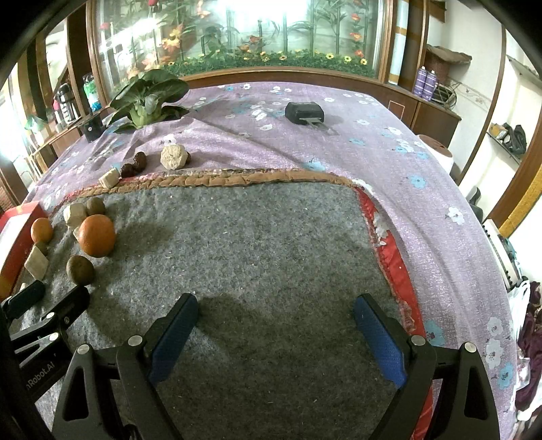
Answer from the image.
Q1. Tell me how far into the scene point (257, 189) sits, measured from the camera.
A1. Somewhere near 6.5 in.

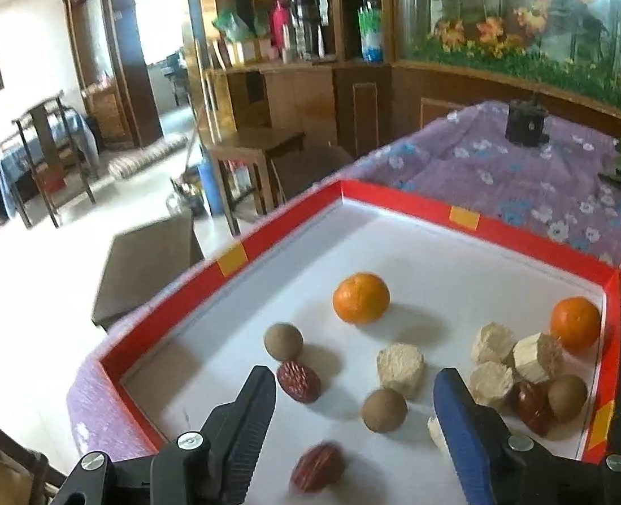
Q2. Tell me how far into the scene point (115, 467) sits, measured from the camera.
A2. Somewhere near 2.6 in.

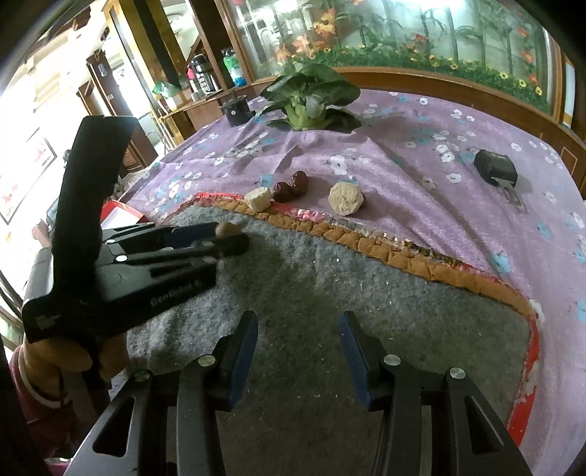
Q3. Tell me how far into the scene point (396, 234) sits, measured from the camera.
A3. Somewhere near 6.3 in.

